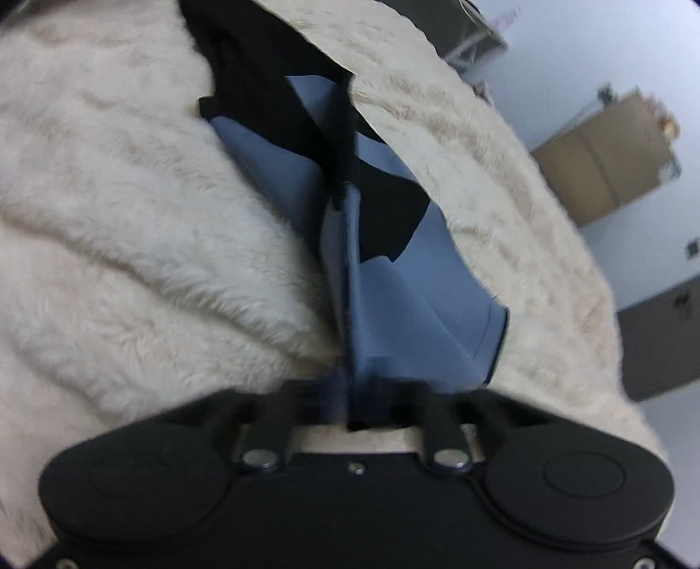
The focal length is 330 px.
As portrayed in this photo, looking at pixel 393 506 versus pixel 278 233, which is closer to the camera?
pixel 393 506

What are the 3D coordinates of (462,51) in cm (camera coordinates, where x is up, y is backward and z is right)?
(110.3, -118.0, 48.8)

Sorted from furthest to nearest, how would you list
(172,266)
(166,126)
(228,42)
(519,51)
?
(519,51) > (228,42) > (166,126) > (172,266)

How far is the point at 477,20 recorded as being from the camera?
87.4 cm

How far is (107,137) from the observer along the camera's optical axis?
6.09 inches

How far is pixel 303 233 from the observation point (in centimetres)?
21.7

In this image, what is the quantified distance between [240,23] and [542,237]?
1.765 feet

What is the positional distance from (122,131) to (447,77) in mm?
618

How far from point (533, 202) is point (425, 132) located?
0.28 metres

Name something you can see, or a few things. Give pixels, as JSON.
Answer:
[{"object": "blanket", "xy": [110, 219]}]

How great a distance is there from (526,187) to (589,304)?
0.26m

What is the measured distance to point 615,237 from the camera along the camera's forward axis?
1265 mm

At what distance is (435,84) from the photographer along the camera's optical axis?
0.47 metres

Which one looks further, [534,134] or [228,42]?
[534,134]

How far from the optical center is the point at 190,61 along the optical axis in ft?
0.74

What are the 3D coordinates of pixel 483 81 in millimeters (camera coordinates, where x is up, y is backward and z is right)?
(918, -1170, 559)

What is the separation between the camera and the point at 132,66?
187mm

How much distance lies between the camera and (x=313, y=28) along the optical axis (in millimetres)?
371
